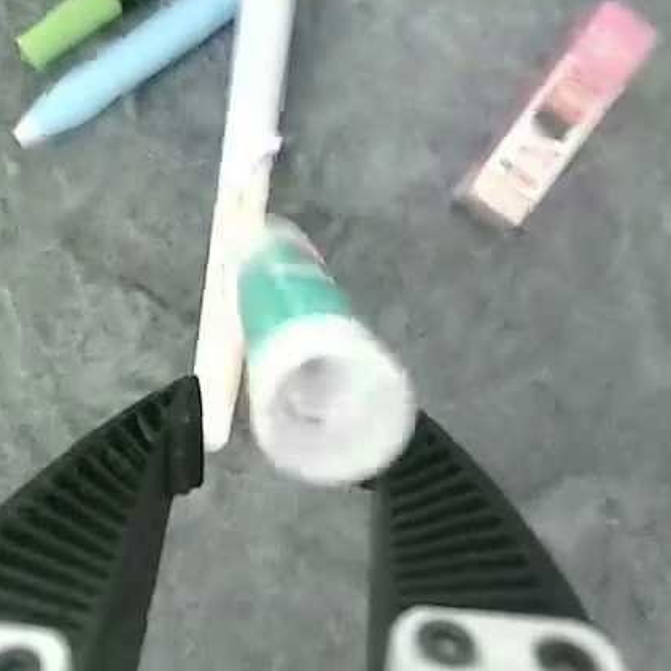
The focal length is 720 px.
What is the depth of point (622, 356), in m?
0.203
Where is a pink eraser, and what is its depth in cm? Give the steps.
Pixel: (608, 50)
Edges: (483, 215), (637, 14)
Span in the image = sqrt((637 - 483)**2 + (215 - 14)**2) = 253 px
Real span ~ 6.3 cm
Depth = focal length * real span / span in the image = 720 * 6.3 / 253 = 17.9 cm
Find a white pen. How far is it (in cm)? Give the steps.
Pixel: (252, 145)
Edges: (219, 175), (270, 181)
Span in the image = sqrt((270 - 219)**2 + (181 - 175)**2) = 51 px
Real span ~ 1.2 cm
Depth = focal length * real span / span in the image = 720 * 1.2 / 51 = 16.9 cm
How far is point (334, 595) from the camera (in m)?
0.199
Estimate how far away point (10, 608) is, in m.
0.080
